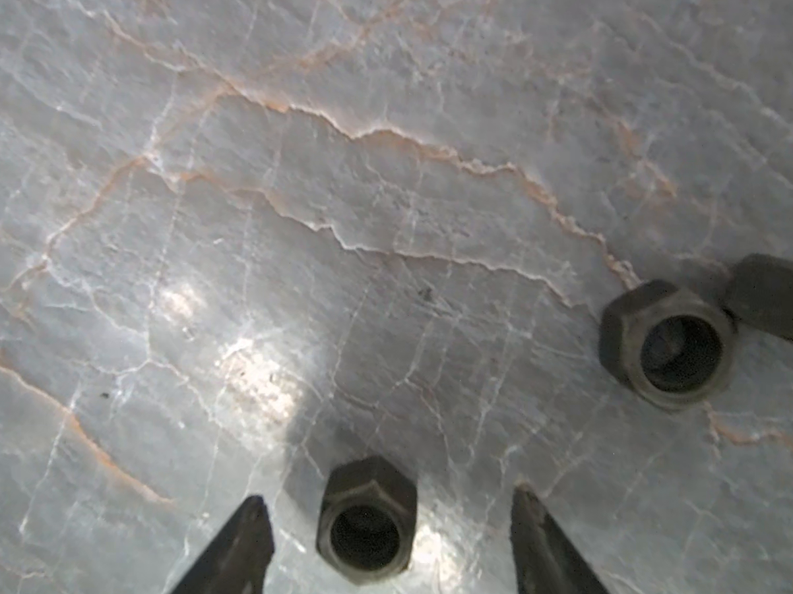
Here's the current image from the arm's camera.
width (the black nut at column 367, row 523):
0.020 meters
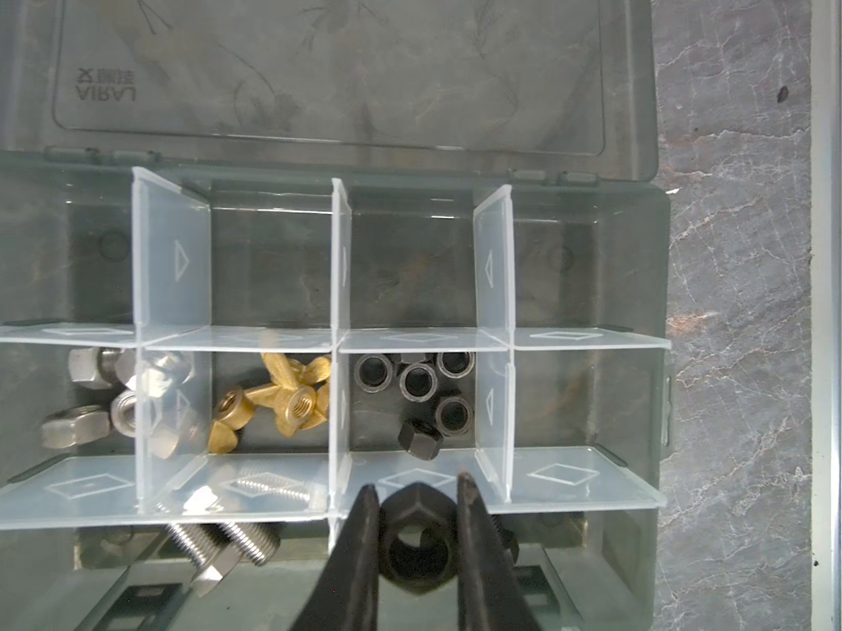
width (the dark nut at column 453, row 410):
0.022 meters
